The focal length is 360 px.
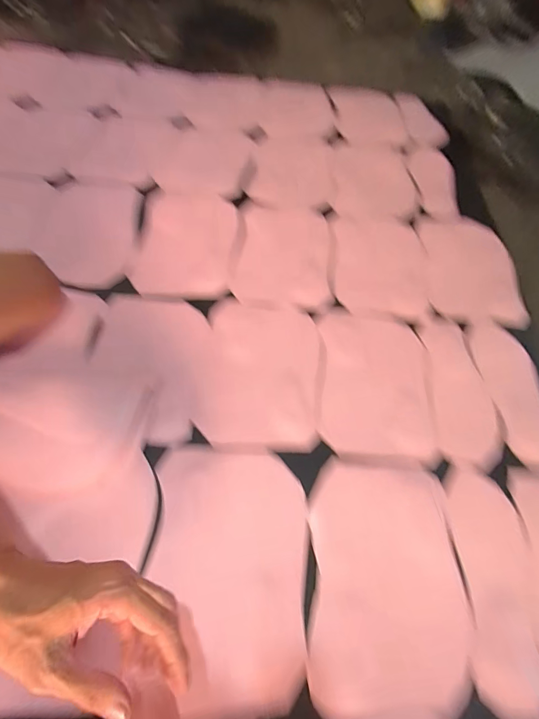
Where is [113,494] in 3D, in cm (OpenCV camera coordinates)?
(-19.0, 16.5, 43.3)

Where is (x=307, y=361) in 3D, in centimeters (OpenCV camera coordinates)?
(6.3, 0.3, 58.0)

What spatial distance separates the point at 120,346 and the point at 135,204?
35.2 cm

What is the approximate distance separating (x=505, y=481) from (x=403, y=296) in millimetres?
336

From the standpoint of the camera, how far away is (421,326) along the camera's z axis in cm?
63.1

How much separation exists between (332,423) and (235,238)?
15.88 inches

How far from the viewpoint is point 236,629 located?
385 millimetres

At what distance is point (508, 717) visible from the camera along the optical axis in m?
0.366

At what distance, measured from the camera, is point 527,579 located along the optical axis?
17.22 inches

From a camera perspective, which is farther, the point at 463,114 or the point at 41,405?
the point at 463,114

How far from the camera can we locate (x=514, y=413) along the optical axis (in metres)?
0.548

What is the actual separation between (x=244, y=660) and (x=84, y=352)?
17.71 inches

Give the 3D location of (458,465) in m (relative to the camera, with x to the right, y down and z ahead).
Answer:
(0.267, 0.150, 0.504)

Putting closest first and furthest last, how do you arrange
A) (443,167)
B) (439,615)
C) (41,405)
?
(439,615), (41,405), (443,167)

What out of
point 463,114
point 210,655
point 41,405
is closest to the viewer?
point 210,655

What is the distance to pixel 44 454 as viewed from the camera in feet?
1.412

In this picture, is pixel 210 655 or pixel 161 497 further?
pixel 161 497

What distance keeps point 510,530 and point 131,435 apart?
515mm

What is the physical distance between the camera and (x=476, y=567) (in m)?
0.443

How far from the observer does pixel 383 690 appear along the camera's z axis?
366mm

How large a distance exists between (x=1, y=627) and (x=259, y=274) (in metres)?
0.560

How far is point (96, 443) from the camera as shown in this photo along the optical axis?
45.1 cm
